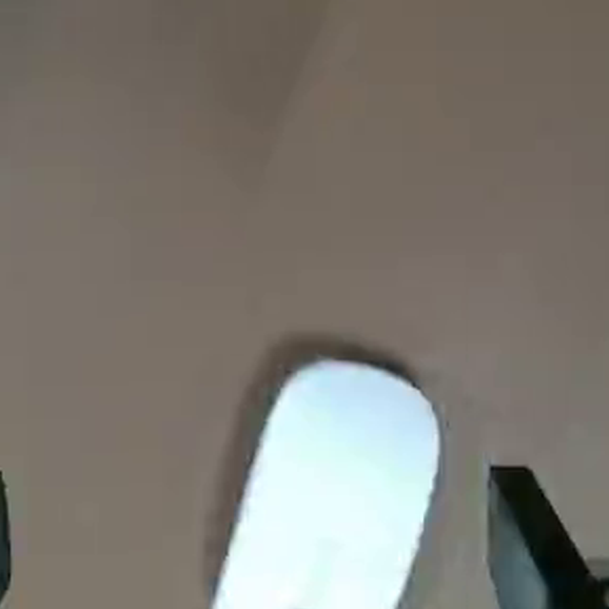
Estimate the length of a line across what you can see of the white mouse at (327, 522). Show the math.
True span ~ 5.9 cm
Edge pixels: (243, 499), (416, 547)
Apparent span = sqrt((416 - 243)**2 + (547 - 499)**2) = 180 px
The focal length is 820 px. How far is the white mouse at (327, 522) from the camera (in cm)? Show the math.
Depth = focal length * true span / apparent span = 820 * 5.9 / 180 = 26.9 cm
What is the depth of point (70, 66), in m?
0.262
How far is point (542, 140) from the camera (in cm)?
26.8
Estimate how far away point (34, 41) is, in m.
0.261
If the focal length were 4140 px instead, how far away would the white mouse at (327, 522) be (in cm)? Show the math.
Depth = focal length * true span / apparent span = 4140 * 5.9 / 180 = 135.7 cm
